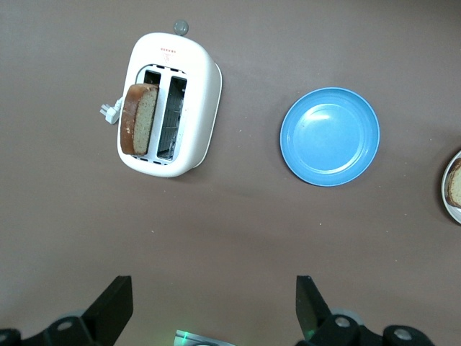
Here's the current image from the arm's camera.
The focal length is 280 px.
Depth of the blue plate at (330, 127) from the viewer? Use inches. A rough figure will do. 22in.
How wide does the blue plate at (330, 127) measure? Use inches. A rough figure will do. 8in.
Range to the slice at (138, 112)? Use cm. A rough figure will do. 38cm.
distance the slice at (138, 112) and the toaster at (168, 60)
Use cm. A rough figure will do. 10cm.
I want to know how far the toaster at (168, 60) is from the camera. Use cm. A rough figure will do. 42cm.
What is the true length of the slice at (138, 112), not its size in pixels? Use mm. 101mm.
